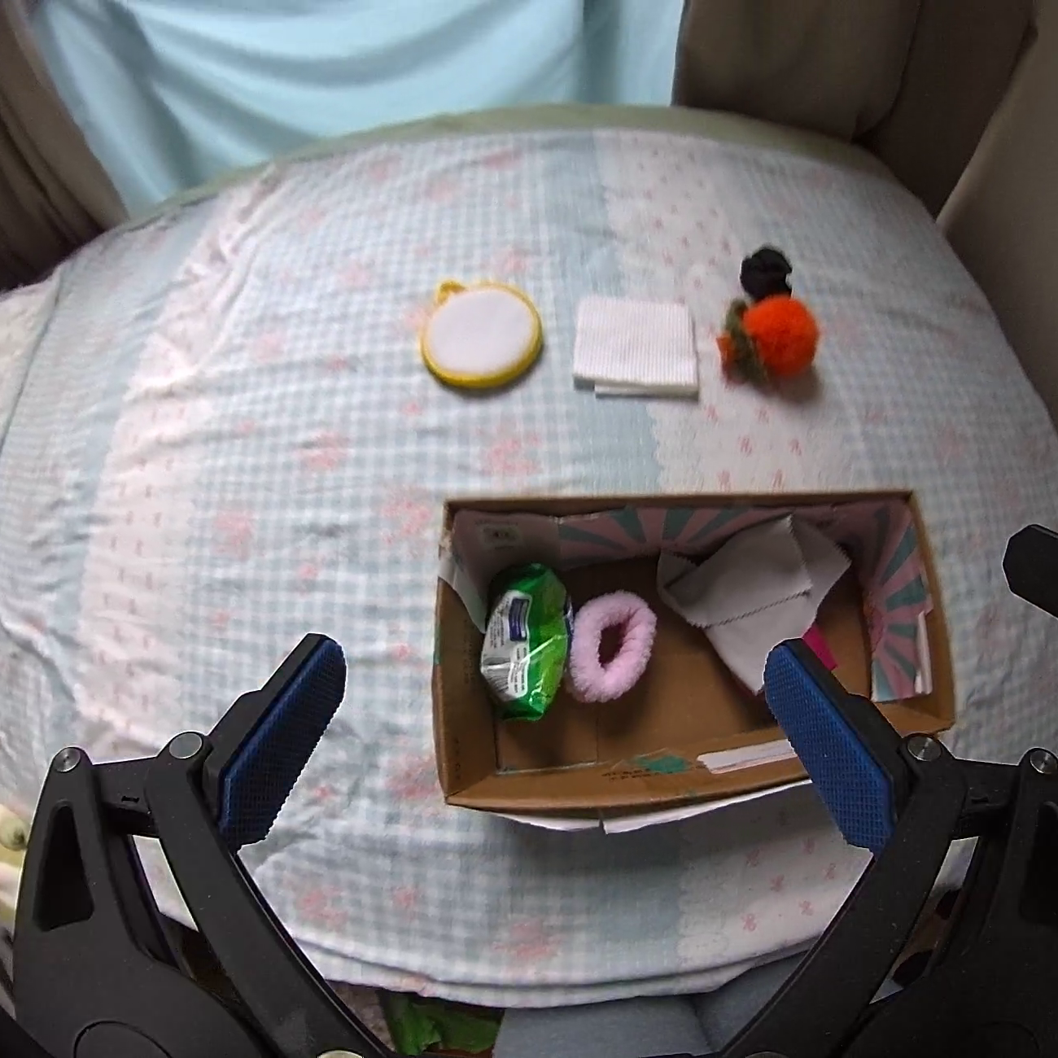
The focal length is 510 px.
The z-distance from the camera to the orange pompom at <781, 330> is 38.2 cm.
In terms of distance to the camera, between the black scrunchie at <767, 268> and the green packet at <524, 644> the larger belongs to the black scrunchie.
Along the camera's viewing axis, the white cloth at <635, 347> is 43.1 cm out.
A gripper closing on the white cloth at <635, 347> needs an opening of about 10.9 cm.
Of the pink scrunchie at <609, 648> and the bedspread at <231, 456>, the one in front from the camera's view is the pink scrunchie.
